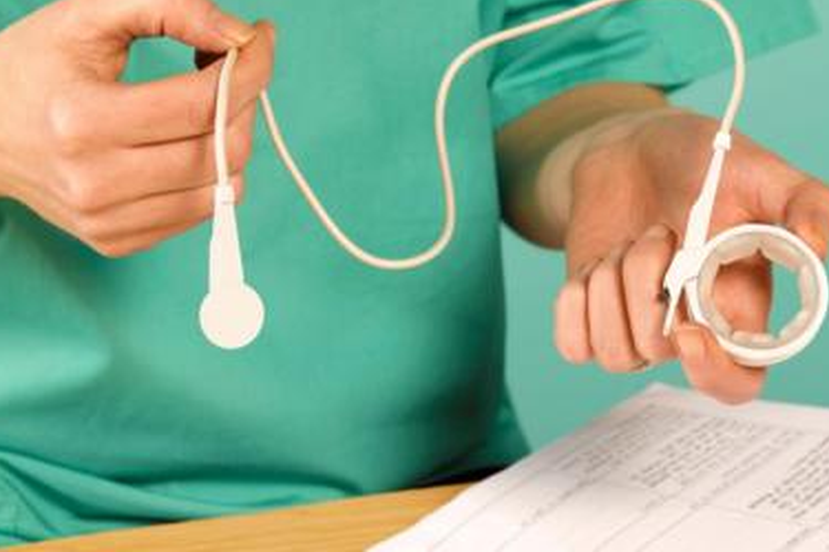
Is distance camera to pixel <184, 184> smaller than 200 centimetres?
yes
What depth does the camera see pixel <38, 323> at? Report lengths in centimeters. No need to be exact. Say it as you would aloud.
one hundred twelve centimetres
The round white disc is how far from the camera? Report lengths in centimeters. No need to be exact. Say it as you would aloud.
ninety-five centimetres
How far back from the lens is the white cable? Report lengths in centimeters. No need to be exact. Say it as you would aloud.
one hundred seven centimetres
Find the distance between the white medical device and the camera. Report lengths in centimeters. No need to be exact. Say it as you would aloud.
ninety-eight centimetres
